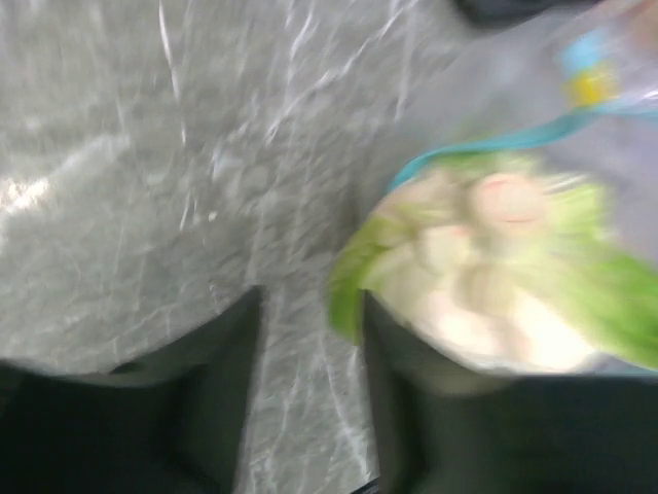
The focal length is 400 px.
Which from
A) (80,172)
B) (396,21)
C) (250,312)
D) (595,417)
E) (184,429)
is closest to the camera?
(595,417)

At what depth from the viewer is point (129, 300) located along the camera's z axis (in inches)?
10.03

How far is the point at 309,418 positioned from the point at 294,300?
0.324 ft

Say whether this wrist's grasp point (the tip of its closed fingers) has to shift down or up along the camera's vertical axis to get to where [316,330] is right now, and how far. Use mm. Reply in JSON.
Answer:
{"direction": "down", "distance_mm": 48}

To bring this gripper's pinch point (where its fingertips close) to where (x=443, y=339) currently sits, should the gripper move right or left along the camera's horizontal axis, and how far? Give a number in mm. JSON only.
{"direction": "right", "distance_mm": 53}

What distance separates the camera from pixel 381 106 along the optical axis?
1.137ft

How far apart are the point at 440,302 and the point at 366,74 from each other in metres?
0.243

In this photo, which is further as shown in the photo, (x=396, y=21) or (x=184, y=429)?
(x=396, y=21)

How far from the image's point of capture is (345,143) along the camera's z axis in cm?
33.0

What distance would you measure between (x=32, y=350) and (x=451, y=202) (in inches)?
9.64

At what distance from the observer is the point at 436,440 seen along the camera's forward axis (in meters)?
0.051

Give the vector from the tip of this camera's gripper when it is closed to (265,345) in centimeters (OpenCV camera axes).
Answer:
(-4.1, 5.4, 15.4)

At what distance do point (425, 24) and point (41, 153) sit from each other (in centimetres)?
32.7

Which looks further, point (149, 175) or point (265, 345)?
point (265, 345)

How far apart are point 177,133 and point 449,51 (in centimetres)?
27.2

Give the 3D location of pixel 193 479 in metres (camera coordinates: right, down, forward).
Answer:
(-0.025, 0.043, 0.075)

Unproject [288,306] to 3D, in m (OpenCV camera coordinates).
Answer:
(-0.030, 0.044, 0.311)

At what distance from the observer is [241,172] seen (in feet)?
0.943

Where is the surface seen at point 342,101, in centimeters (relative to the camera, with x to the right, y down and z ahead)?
(1.2, -12.0, 32.7)

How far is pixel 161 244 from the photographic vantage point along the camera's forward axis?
263mm

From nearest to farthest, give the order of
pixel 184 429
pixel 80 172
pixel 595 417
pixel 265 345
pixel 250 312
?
pixel 595 417 → pixel 184 429 → pixel 250 312 → pixel 80 172 → pixel 265 345

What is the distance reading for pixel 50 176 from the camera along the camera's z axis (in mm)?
231

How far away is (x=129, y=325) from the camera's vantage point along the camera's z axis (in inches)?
10.05

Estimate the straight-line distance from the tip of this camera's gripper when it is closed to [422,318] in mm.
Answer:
47

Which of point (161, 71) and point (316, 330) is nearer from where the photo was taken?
point (161, 71)

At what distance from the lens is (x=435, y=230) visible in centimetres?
16.9

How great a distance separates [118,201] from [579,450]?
269 mm
